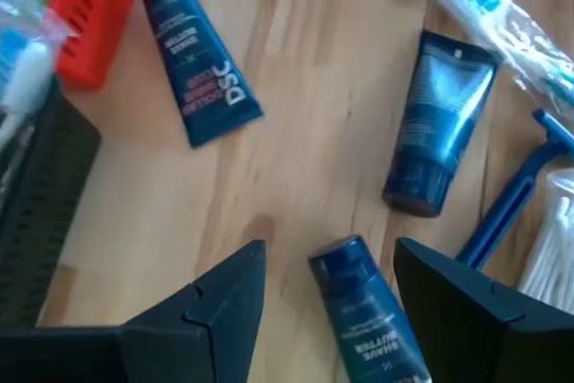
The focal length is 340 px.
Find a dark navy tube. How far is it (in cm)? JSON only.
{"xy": [456, 65], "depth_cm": 18.1}
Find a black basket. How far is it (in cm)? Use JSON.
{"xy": [4, 280], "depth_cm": 16.0}
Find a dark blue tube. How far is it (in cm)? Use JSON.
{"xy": [371, 326], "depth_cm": 15.5}
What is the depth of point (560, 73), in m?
0.174
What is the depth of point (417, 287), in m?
0.089
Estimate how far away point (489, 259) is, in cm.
17.1
